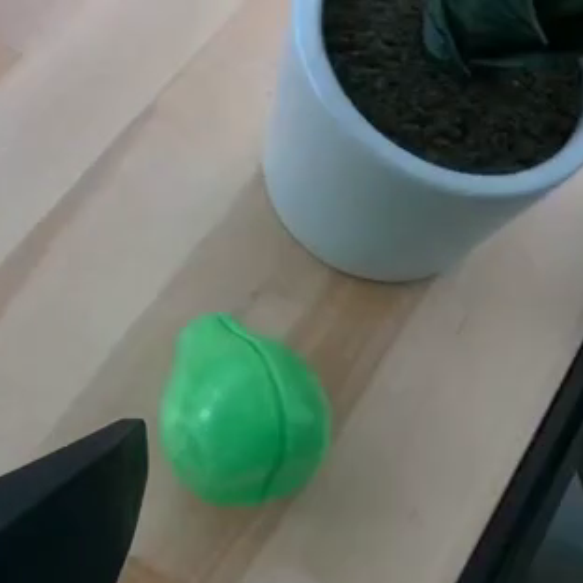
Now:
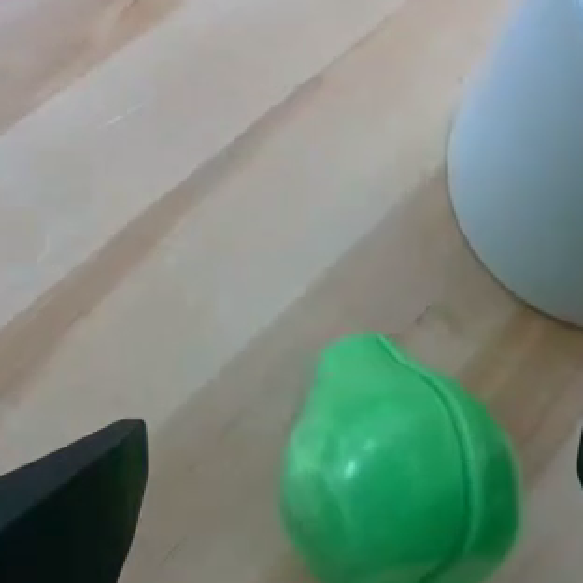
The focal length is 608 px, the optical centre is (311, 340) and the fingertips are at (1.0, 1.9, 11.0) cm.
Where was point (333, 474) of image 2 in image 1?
[191, 419]
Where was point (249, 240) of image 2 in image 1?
[113, 250]
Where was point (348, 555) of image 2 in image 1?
[210, 473]
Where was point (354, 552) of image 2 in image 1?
[214, 470]
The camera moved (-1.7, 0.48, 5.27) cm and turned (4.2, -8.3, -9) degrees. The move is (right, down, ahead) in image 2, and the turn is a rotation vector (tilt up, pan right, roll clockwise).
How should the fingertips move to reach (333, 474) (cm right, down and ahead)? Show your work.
Same point in image 1: (191, 419)
Lens distortion: small
With the camera's turn undone = (191, 419) rotated by (-4.2, 8.3, 9) degrees = (265, 450)
Shift in x = 265 - 333 = -68 px
Pixels from centre = 265 - 311 = -46 px
Depth = (focal length * move right - pixels from centre * move ahead) / shift = (608 * (-1.7) - (-46) * 5.27) / (-68) = (-1033.6 - (-242.42)) / (-68) = -791.18 / (-68) = 11.6 cm
Right of the camera = (x - centre x) * depth / focal length = (333 - 311) * 11.6 / 608 = 0.4 cm
Down from the camera = (y - centre y) * depth / focal length = (474 - 340) * 11.6 / 608 = 2.6 cm
From the fingertips = (right, down, depth) - fingertips = (0.4, 2.6, 11.6) - (1.0, 1.9, 11.0) = (-0.6, 0.7, 0.6) cm
Between the fingers? yes
